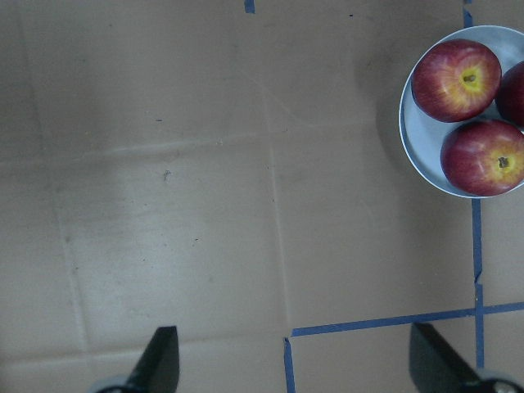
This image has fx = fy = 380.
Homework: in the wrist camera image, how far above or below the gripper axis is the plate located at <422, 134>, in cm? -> Up 10.0 cm.
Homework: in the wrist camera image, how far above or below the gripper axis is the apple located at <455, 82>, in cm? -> Up 14.4 cm.
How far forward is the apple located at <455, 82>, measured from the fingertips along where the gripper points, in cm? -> 20.9 cm.
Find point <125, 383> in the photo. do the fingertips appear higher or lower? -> Higher.
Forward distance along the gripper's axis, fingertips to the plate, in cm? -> 27.3 cm.
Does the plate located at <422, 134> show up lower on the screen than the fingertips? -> No.
